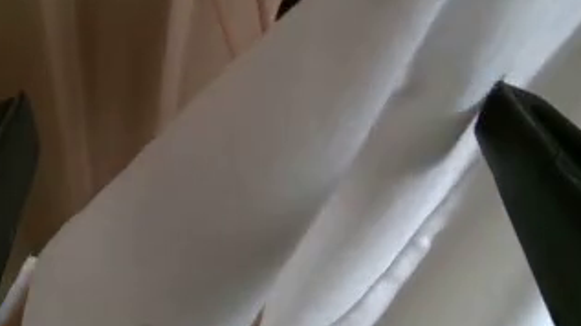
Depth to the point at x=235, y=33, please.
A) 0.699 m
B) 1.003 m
B)
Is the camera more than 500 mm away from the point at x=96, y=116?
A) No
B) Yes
B)
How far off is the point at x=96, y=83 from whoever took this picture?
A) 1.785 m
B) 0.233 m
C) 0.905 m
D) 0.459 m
C)
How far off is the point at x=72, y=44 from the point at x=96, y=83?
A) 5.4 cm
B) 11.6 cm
B)
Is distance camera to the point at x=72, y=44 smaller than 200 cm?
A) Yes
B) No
A)
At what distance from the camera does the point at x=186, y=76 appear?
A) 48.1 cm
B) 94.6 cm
B)
